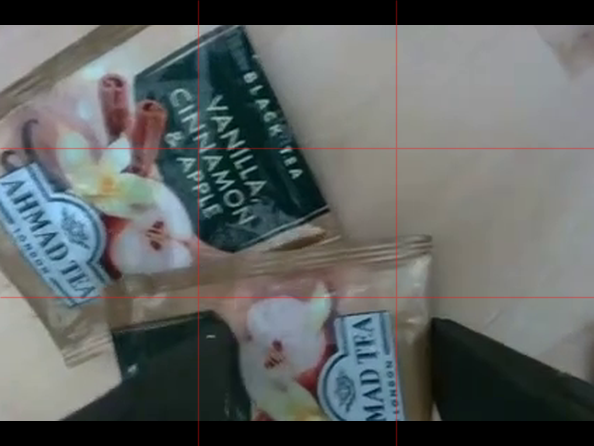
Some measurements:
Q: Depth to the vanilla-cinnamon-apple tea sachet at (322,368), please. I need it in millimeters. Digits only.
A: 88
